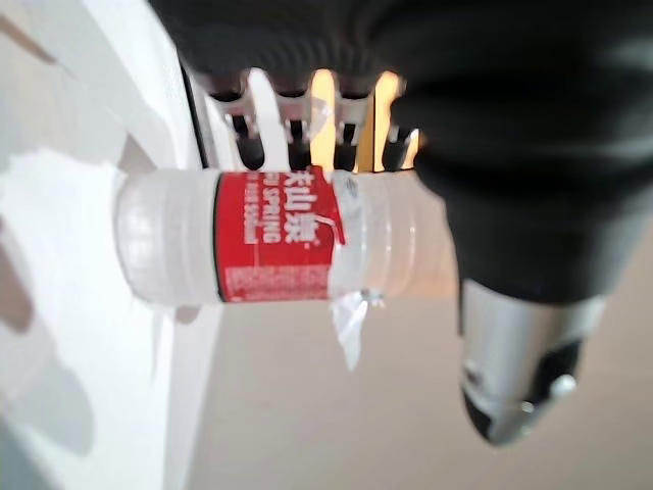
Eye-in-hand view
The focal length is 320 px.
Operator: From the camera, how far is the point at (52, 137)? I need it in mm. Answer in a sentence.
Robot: The distance between the lens and the point at (52, 137) is 94 millimeters.
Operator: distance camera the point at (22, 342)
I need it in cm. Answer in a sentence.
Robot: Along the camera's viewing axis, the point at (22, 342) is 7.9 centimeters out.
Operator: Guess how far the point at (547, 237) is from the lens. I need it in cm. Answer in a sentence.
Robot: The point at (547, 237) is at a depth of 5.5 centimeters.
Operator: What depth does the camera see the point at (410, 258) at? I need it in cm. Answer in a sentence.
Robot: Looking through the camera, the point at (410, 258) is about 13.4 centimeters away.
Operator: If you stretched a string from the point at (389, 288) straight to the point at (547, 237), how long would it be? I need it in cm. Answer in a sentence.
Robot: The point at (547, 237) lies at a distance from the point at (389, 288) of about 8.8 centimeters.
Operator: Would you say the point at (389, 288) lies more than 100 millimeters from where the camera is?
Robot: Yes.
